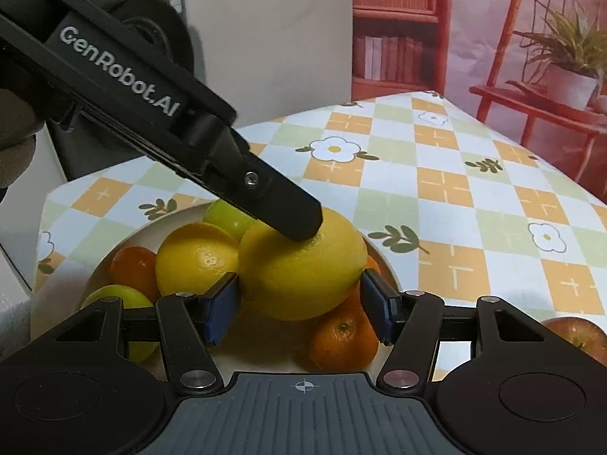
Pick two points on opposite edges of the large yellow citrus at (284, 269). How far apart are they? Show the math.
Physical span: about 5.2 cm
Edge pixels: (240, 278), (366, 253)
Span in the image = sqrt((366 - 240)^2 + (278 - 253)^2) = 128 px
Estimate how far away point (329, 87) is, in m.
1.089
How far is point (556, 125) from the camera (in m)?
0.643
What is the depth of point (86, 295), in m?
0.184
